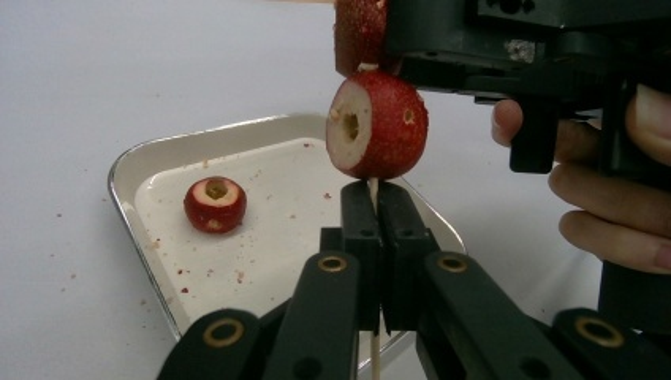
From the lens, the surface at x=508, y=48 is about 8.8 cm away.
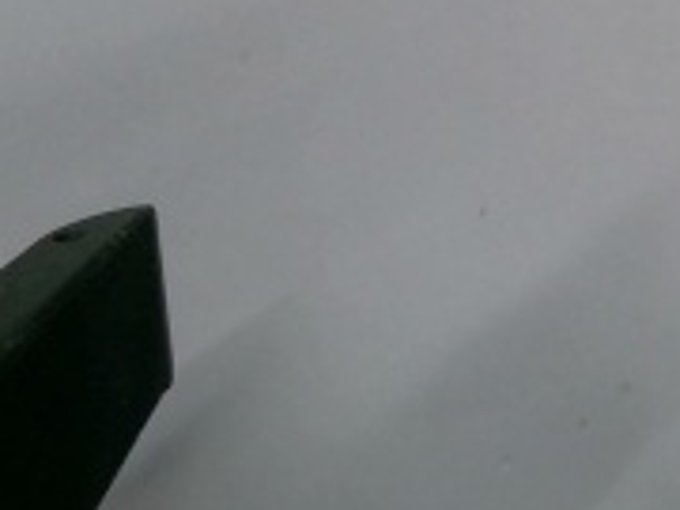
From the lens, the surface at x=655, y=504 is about 11.2 cm away.
